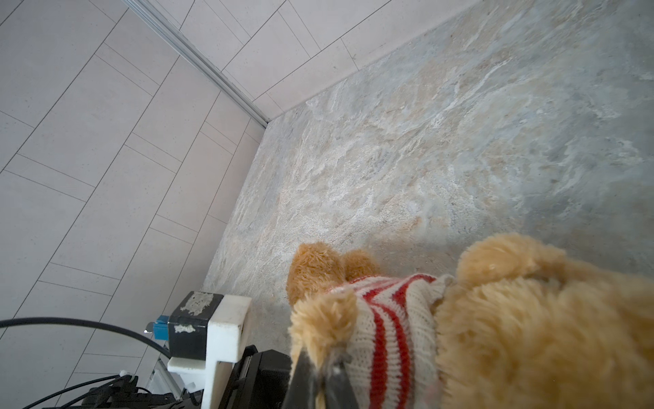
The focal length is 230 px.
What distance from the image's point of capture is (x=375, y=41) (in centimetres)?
52.4

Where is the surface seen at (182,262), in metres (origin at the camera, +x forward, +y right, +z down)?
(0.677, -0.388, 0.116)

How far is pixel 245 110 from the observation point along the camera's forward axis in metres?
0.820

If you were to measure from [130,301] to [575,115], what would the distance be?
0.876 metres

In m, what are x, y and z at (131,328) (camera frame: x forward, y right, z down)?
(0.591, -0.472, 0.259)

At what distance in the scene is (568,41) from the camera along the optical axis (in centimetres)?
27.4

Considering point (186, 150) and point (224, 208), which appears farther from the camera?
point (224, 208)

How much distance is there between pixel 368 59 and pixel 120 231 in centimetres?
73.6

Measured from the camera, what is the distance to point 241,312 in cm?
16.0

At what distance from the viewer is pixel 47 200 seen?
501mm

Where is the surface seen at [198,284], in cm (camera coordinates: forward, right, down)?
(70.5, -35.7, 18.2)

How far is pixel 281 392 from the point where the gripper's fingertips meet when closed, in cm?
14.0

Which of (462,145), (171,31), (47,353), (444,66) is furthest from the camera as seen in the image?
(171,31)

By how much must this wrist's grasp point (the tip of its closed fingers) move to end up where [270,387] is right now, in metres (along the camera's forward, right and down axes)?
(0.104, -0.037, 0.084)

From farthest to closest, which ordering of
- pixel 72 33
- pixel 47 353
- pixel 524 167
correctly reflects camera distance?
1. pixel 72 33
2. pixel 47 353
3. pixel 524 167

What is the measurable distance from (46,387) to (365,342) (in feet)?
2.551

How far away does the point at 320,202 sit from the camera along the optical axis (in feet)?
1.484

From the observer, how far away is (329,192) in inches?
17.63

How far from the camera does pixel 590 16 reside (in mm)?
271

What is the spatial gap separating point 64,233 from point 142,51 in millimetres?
477

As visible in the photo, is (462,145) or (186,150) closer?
(462,145)

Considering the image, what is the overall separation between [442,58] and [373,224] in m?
0.301

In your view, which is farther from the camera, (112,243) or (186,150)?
(186,150)

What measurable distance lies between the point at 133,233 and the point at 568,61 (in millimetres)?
857

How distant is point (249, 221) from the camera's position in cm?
61.4

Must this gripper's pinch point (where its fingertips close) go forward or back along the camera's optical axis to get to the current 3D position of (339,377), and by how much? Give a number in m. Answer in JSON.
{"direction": "back", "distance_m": 0.025}

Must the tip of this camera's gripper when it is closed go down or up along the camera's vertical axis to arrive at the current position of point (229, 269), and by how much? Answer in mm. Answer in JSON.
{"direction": "down", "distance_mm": 65}
